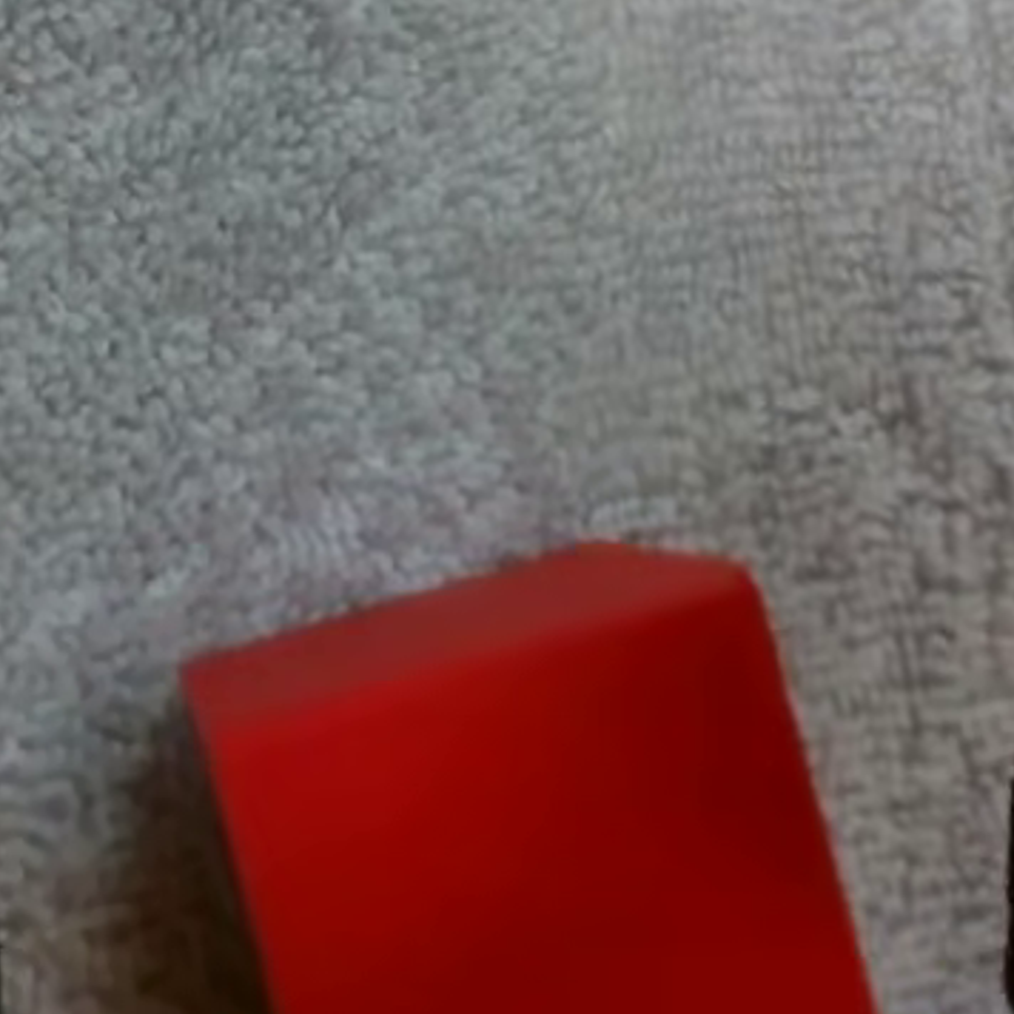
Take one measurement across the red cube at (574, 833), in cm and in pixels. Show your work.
Real span ≈ 4.0 cm
Edge pixels: (248, 923), (803, 771)
Apparent span = √((803 - 248)² + (923 - 771)²) = 575 px
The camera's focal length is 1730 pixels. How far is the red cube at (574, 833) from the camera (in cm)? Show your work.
Distance = focal length × real span / apparent span = 1730 × 4.0 / 575 = 12.0 cm
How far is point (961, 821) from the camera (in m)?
0.166
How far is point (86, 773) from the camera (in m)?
0.150
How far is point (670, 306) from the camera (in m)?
0.161
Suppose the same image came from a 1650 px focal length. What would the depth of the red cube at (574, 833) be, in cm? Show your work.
Distance = focal length × real span / apparent span = 1650 × 4.0 / 575 = 11.5 cm
